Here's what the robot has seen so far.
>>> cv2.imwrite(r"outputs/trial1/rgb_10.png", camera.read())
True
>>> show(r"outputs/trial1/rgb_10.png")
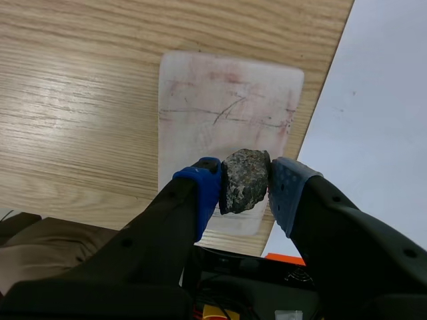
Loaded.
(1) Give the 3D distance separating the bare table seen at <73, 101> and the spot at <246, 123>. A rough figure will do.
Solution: 9 cm
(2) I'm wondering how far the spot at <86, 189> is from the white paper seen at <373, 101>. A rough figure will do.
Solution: 16 cm
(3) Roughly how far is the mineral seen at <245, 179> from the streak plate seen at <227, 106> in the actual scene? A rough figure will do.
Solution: 4 cm
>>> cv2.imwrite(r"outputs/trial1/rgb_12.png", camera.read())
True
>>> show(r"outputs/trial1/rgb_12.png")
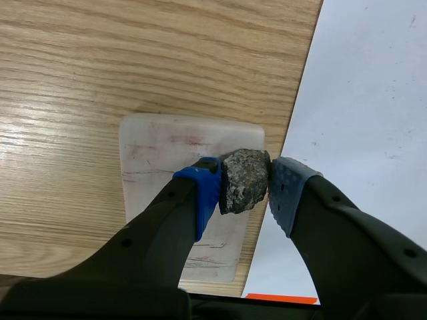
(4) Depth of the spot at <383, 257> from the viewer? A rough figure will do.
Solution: 7 cm
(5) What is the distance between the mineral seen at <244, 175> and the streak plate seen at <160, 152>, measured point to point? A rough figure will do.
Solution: 4 cm
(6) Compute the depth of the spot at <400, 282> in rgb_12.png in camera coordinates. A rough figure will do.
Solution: 7 cm
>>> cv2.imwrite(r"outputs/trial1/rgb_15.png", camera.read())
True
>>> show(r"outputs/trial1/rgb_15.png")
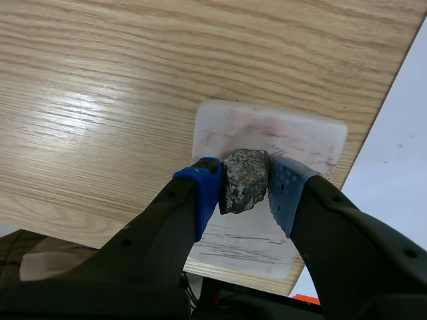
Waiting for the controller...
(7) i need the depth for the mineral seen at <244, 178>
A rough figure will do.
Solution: 12 cm
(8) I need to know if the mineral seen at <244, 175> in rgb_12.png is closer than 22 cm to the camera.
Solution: yep
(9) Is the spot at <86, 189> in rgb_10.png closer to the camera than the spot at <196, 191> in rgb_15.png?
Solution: nope
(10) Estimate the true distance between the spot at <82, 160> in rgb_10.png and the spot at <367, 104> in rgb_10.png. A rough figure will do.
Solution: 15 cm
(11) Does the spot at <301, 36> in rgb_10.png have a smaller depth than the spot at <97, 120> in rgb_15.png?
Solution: yep
